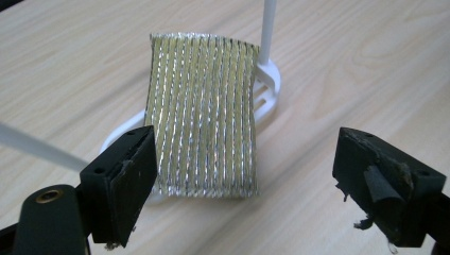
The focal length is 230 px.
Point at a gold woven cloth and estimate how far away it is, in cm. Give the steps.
Pixel: (205, 113)
Edge pixels: (200, 196), (202, 34)
Apparent size = √((202 - 200)² + (196 - 34)²) = 162 px
True size ≈ 12.1 cm
Depth = focal length × true size / apparent size = 230 × 12.1 / 162 = 17.2 cm
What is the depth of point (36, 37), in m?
0.268
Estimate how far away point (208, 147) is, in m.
0.167
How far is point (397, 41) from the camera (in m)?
0.234
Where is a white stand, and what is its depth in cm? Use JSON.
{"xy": [267, 80], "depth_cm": 19.7}
